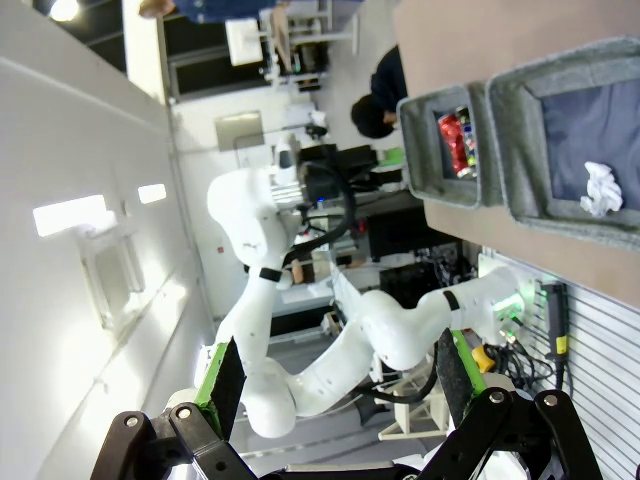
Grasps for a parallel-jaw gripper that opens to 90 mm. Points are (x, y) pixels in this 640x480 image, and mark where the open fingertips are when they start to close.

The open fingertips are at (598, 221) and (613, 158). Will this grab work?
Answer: No

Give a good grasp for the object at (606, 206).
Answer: [[581, 179], [629, 174]]

